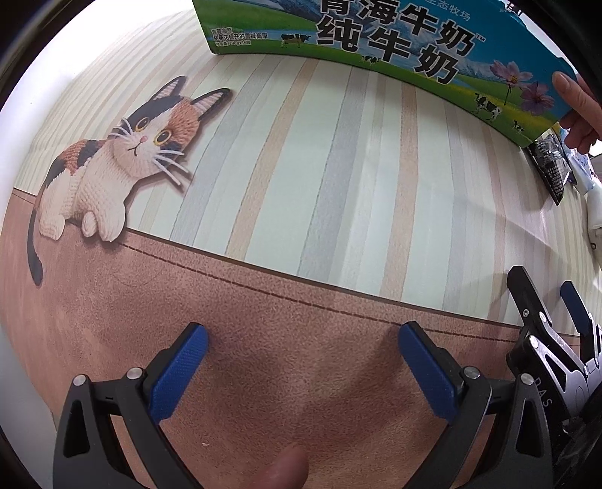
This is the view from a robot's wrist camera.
estimated depth of the point at x=412, y=421 = 5.4in
distance from camera to the point at x=169, y=145 = 7.3in
the point at x=119, y=240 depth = 6.6in
measured depth of the point at x=107, y=241 = 6.6in
distance from camera to the point at x=135, y=210 = 6.8in
Distance (the point at x=107, y=241, the point at x=119, y=240) = 0.8in
depth to the point at x=475, y=239 = 6.6in
viewer distance to the point at x=266, y=424 = 5.5in
